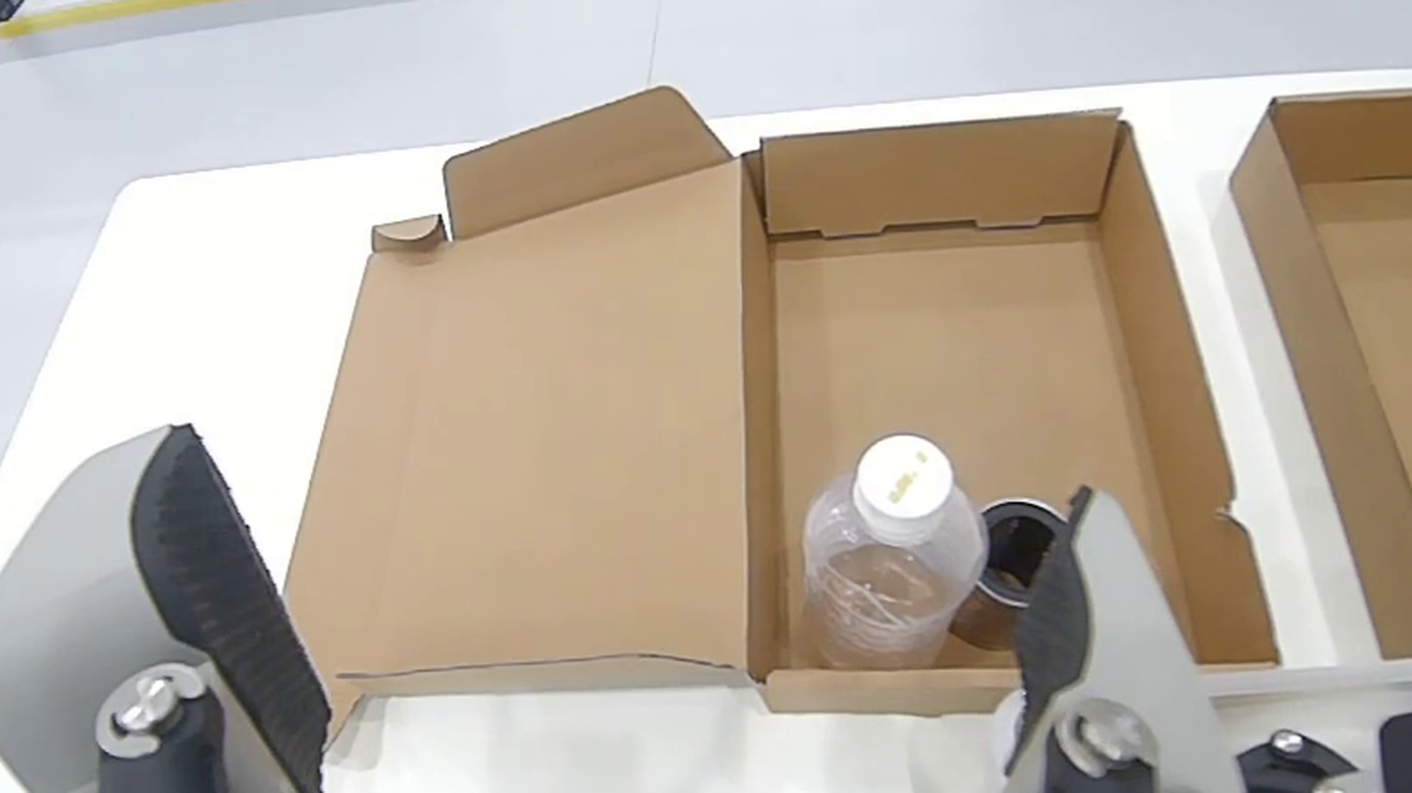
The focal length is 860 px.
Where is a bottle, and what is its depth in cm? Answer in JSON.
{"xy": [898, 543], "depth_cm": 28.4}
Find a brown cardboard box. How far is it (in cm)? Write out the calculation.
Pixel: (603, 386)
Edge pixels: (334, 398), (1208, 403)
Span in pixels = sqrt((1208 - 334)**2 + (403 - 398)**2) = 874 px
Actual span ~ 49.1 cm
Depth = focal length * actual span / span in pixels = 860 * 49.1 / 874 = 48.3 cm
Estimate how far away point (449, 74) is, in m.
1.97
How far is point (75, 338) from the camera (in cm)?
61.9
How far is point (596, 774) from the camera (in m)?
0.42
